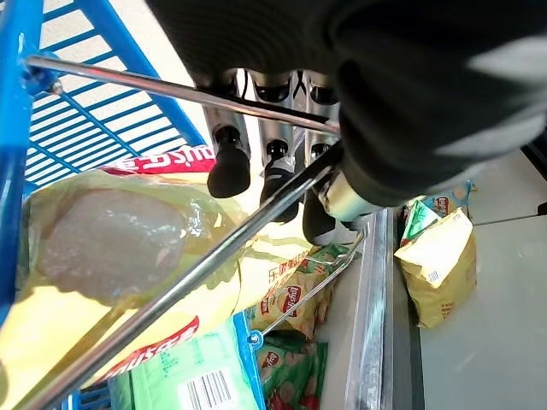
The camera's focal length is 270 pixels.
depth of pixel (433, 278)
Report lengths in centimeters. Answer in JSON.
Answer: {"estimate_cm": 54.9}
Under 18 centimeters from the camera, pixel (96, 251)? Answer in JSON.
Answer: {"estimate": true}
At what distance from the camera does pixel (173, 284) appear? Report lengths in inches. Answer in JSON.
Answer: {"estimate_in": 3.5}
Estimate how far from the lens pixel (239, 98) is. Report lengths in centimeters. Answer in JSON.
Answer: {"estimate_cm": 9.4}
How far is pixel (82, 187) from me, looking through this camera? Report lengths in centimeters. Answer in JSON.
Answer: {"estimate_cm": 13.0}
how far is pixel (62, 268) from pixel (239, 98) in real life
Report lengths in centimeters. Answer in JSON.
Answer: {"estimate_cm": 11.1}
